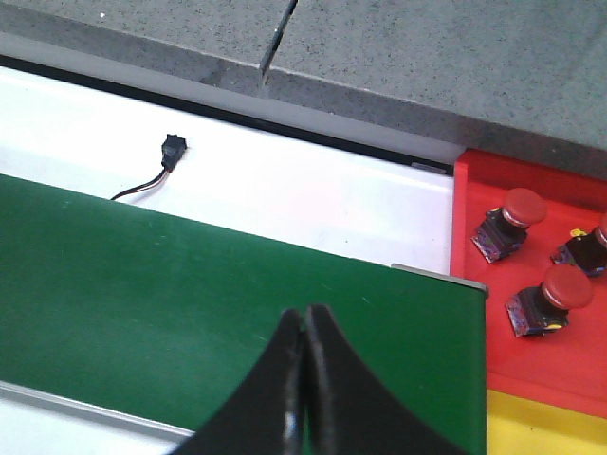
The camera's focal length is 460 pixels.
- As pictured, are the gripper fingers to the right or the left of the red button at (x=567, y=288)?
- left
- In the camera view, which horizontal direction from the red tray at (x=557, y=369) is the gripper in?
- left
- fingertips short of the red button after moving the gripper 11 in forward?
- no
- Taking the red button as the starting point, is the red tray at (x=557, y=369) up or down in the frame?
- down
